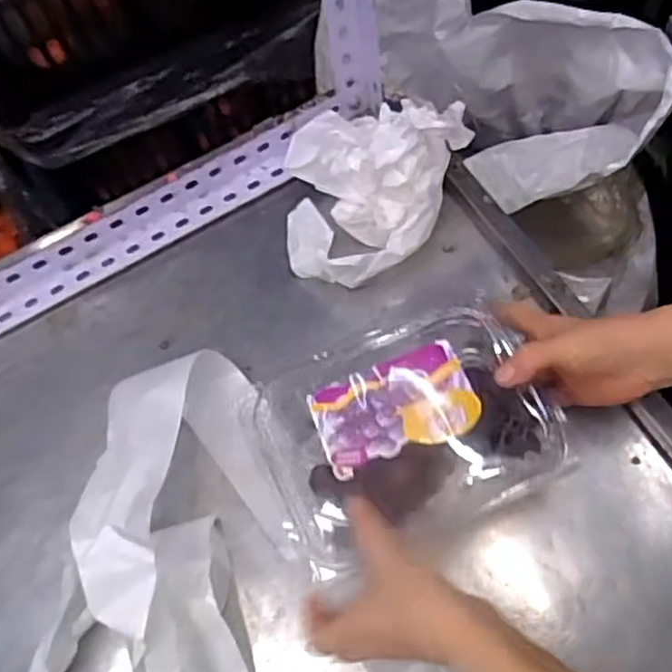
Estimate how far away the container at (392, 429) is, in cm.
48.8
